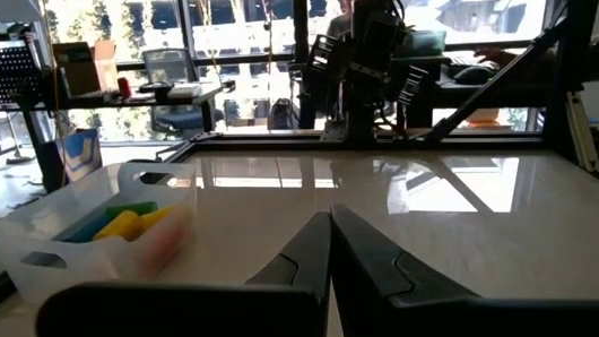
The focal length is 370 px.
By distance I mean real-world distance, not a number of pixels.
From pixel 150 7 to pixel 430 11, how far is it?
2588 mm

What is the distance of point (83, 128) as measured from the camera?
289.3cm

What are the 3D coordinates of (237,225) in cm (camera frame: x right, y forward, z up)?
(-8.2, 48.6, -7.6)

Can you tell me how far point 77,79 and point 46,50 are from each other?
25.9cm

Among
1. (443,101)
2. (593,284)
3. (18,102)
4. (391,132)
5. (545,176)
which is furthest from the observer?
(18,102)

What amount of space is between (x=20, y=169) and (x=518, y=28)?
479.1cm

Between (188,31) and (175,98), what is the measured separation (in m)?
1.716

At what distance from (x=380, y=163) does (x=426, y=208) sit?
17.9 centimetres

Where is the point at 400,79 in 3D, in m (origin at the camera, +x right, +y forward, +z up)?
(0.149, 0.542, 0.131)

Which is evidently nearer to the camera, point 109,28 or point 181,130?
point 181,130

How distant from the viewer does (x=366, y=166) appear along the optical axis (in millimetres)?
661

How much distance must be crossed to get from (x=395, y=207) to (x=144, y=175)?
1.141 ft

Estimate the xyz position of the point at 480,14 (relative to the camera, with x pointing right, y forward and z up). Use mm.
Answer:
(1620, 3281, 1380)

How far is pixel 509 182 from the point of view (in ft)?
1.867

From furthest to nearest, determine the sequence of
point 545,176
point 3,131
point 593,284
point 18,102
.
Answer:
point 3,131, point 18,102, point 545,176, point 593,284

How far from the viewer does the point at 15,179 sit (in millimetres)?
3134

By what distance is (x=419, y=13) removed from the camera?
3.339 metres

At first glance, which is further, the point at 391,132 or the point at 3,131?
the point at 3,131

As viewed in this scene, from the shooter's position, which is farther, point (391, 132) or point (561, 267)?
point (391, 132)

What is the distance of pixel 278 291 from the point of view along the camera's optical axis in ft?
0.111

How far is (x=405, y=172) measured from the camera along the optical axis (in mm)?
623

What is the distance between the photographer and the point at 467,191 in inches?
21.54

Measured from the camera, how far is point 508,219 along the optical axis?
46.6cm
